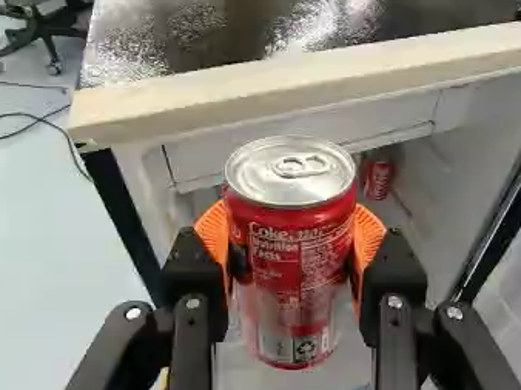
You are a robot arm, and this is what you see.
**Question:** Please determine how far apart the fridge and the red soda can are. Reply in plain English.
**Answer:** Roughly 0.16 metres.

**Question:** Give me the longest visible dimension of the red soda can. Reply in plain English.
**Answer:** Around 0.11 metres long.

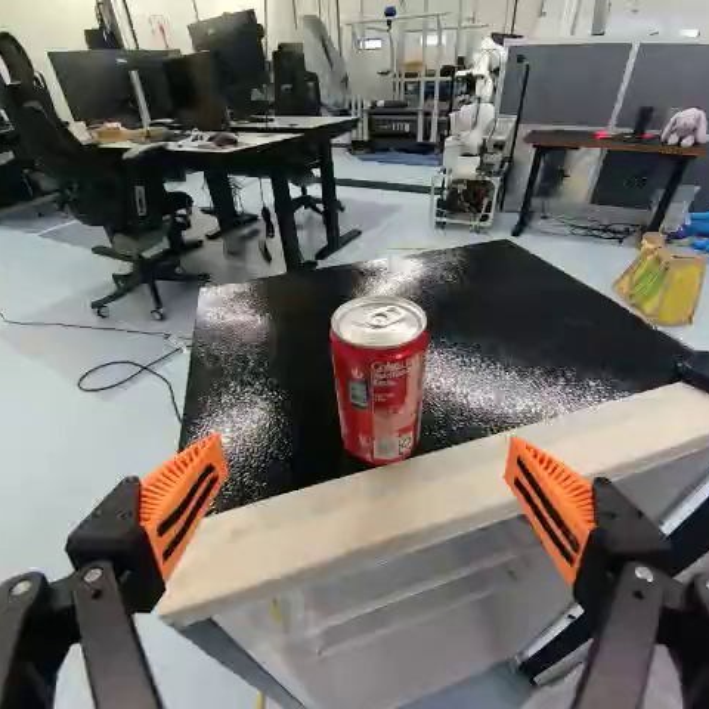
**Question:** Please determine how far apart the fridge and the red can are. Reply in plain English.
**Answer:** Roughly 0.24 metres.

**Question:** Give me the longest visible dimension of the red can. Reply in plain English.
**Answer:** Around 0.11 metres long.

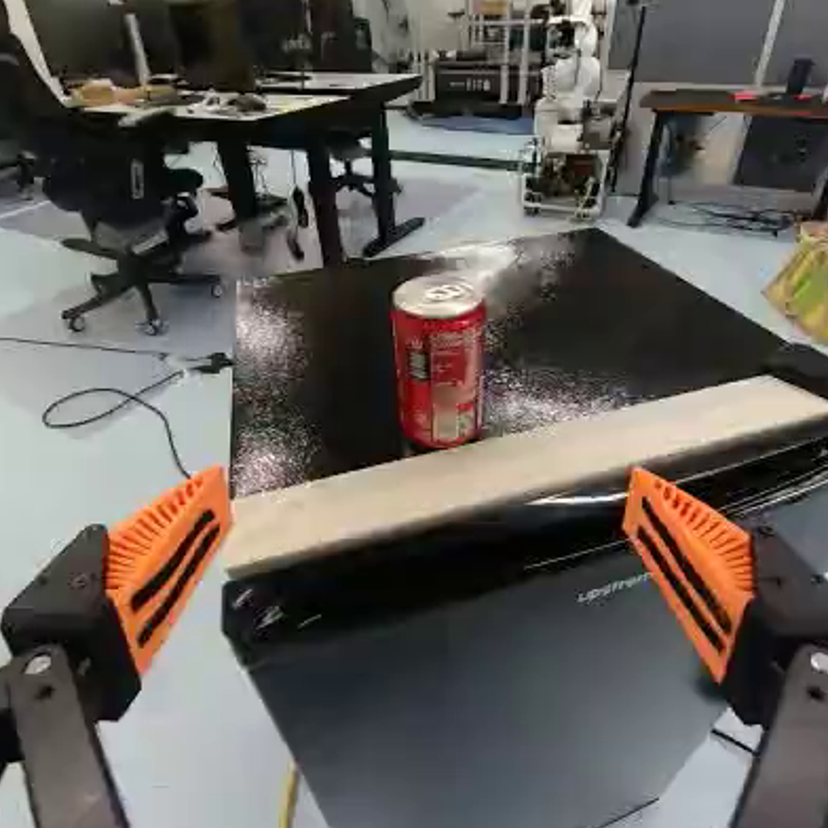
**Question:** Please determine how far apart the pale strip and the red drink can are. Reply in plain English.
**Answer:** Roughly 0.10 metres.

**Question:** Give me the longest visible dimension of the red drink can. Reply in plain English.
**Answer:** Around 0.12 metres long.

